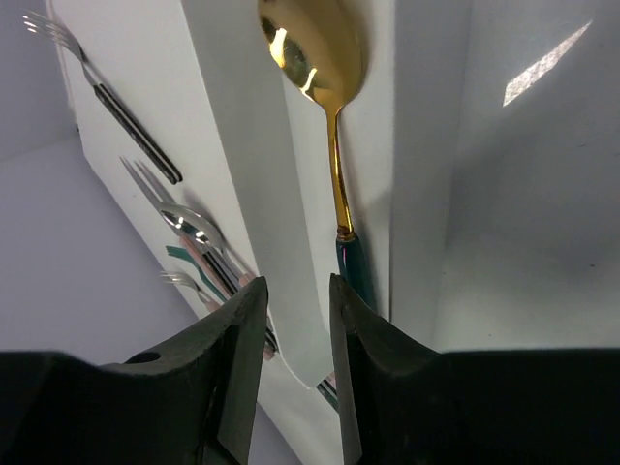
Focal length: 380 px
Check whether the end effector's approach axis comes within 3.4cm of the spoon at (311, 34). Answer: no
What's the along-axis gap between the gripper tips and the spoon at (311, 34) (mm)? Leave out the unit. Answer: 39
